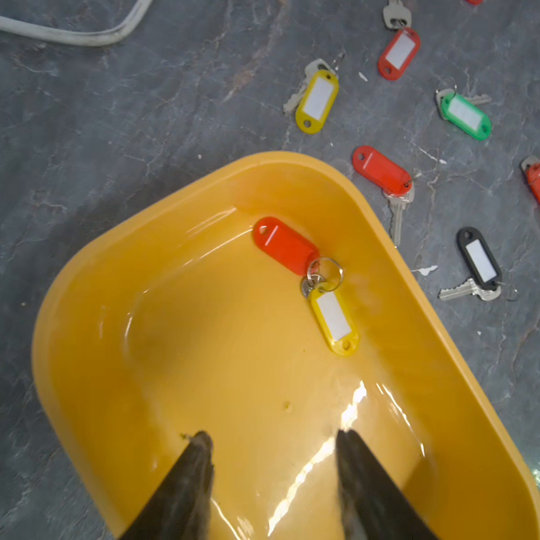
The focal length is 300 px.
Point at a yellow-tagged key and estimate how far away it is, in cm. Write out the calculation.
Pixel: (312, 113)
Endpoints: (302, 131), (332, 72)
Size in the image = sqrt((332 - 302)^2 + (131 - 72)^2) = 66 px
Physical size ≈ 5.1 cm
Depth = focal length * physical size / size in the image = 300 * 5.1 / 66 = 23.2 cm
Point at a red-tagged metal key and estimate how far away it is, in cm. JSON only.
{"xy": [405, 46], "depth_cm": 24.8}
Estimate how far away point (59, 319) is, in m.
0.124
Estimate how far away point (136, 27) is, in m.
0.213
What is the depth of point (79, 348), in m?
0.136
